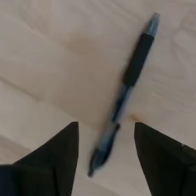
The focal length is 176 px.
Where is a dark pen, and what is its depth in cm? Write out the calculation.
Location: (123, 94)
Edge pixels: (91, 176), (157, 13)
Apparent size = √((157 − 91)² + (176 − 13)²) = 176 px
Physical size ≈ 16.8 cm
Depth = focal length × physical size ÷ apparent size = 176 × 16.8 ÷ 176 = 16.8 cm
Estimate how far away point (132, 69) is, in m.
0.151
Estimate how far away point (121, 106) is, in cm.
16.5
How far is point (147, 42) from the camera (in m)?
0.145
